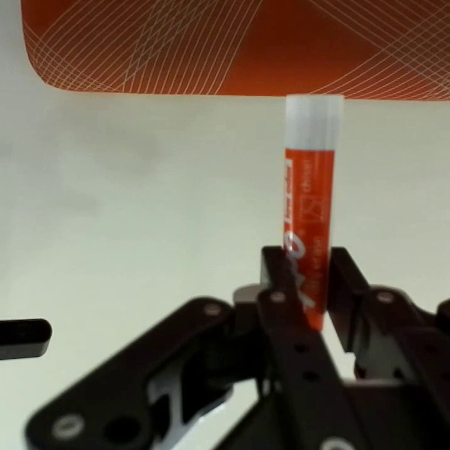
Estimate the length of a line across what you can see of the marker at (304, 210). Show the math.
True size ≈ 1.5 cm
Endpoints: (285, 209), (330, 213)
Size in the image = √((330 − 285)² + (213 − 209)²) = 45 px
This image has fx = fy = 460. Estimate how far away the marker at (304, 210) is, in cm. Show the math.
Depth = focal length × true size ÷ size in the image = 460 × 1.5 ÷ 45 = 15.3 cm
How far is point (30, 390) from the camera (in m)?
1.13
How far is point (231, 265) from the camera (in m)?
1.11
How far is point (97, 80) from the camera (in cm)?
90.0
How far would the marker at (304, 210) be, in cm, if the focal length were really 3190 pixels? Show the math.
Depth = focal length × true size ÷ size in the image = 3190 × 1.5 ÷ 45 = 106.3 cm
